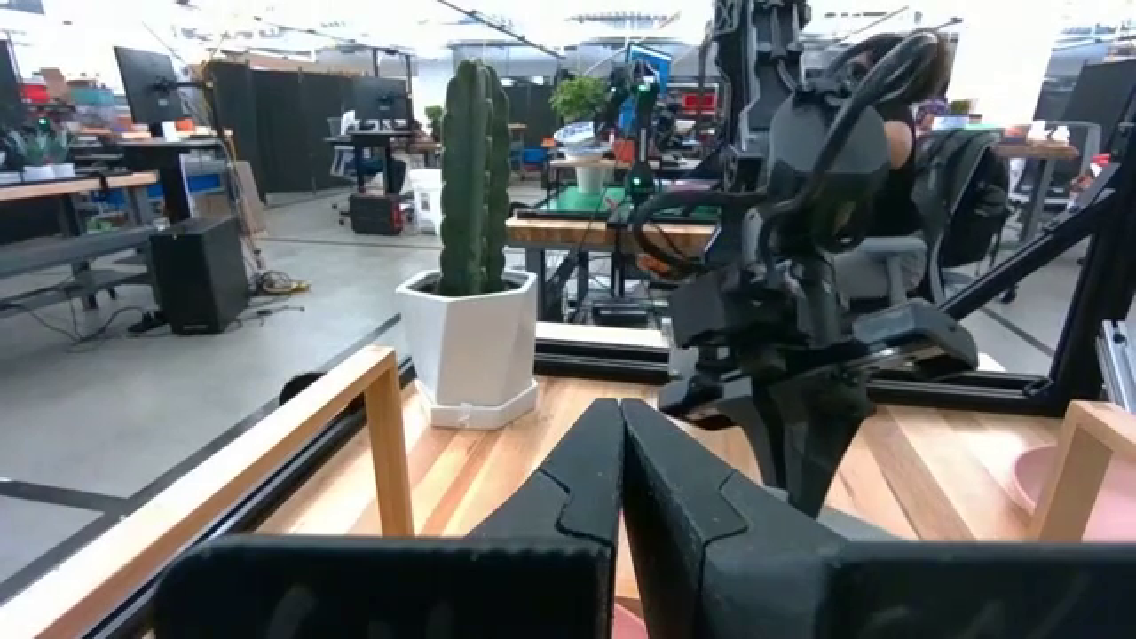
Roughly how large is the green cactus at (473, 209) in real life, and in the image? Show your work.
True size ≈ 21.2 cm
Edge pixels: (471, 294), (478, 60)
Size in pixels = √((478 - 471)² + (294 - 60)²) = 234 px
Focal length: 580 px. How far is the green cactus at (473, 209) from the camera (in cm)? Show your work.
Depth = focal length · true size / size in pixels = 580 · 21.2 / 234 = 52.5 cm
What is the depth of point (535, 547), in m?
0.035
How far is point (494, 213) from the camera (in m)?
0.559
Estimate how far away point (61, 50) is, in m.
3.666
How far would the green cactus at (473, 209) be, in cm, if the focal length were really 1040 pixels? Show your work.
Depth = focal length · true size / size in pixels = 1040 · 21.2 / 234 = 94.2 cm
